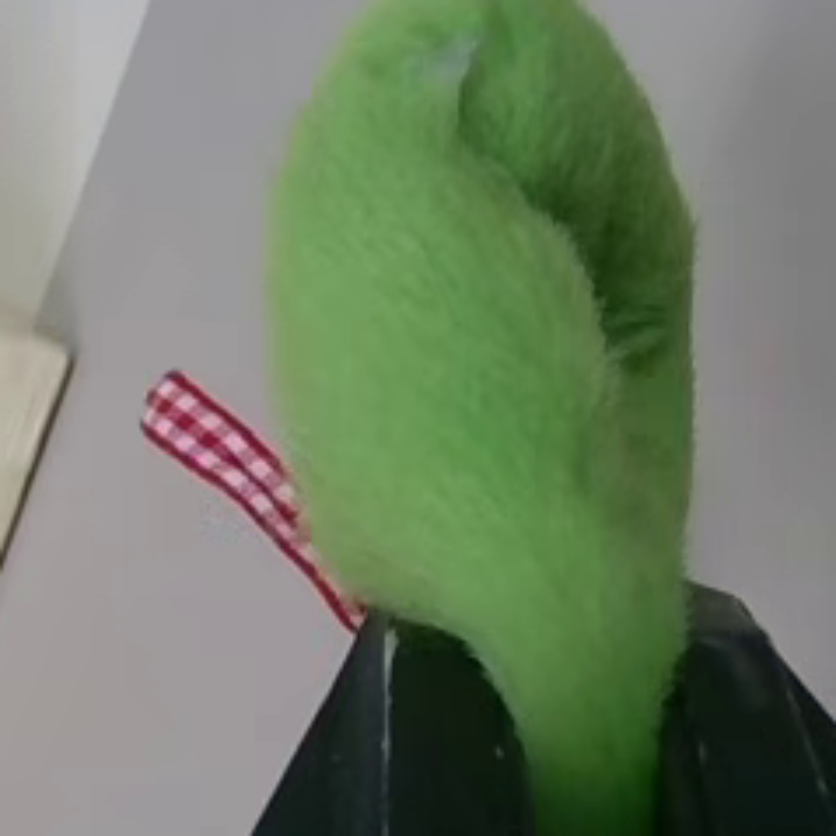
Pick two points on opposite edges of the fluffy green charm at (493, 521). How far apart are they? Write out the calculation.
Physical size: about 2.1 cm
Edges: (309, 521), (683, 521)
Size in pixels = 683 - 309 = 374 px
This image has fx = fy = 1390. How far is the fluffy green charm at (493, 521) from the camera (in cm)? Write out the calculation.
Distance = focal length * physical size / size in pixels = 1390 * 2.1 / 374 = 7.8 cm
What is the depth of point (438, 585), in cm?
7.3
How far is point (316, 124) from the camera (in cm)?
7.8
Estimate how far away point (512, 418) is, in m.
0.07
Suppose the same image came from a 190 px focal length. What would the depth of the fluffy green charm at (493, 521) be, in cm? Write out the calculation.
Distance = focal length * physical size / size in pixels = 190 * 2.1 / 374 = 1.1 cm
